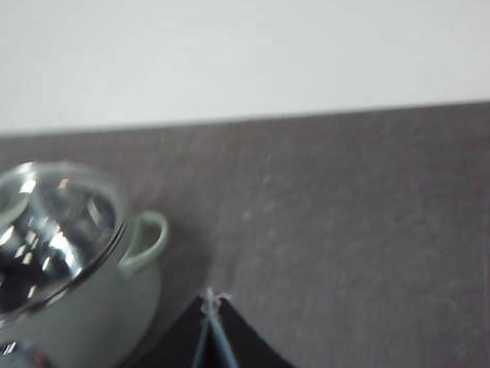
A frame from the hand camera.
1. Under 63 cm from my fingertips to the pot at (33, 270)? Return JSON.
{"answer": true}
